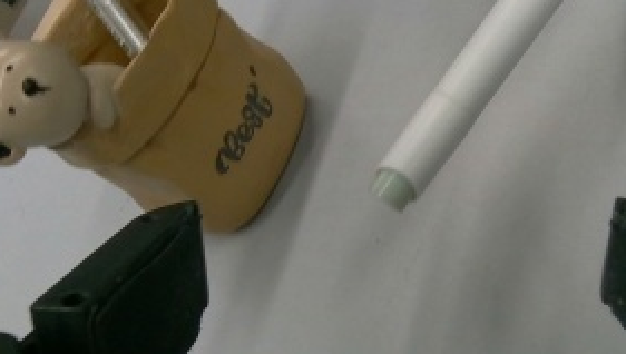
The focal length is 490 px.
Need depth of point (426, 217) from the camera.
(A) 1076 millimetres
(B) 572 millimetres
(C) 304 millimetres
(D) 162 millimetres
(D)
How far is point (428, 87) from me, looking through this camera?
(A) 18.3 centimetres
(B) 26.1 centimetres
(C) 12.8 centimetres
(A)
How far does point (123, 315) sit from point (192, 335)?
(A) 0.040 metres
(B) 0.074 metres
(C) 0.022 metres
(C)
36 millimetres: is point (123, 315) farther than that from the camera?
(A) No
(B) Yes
(B)
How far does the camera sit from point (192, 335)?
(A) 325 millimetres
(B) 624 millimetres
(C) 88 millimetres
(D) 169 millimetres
(C)
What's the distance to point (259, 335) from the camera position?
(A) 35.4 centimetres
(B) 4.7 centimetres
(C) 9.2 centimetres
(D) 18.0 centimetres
(D)
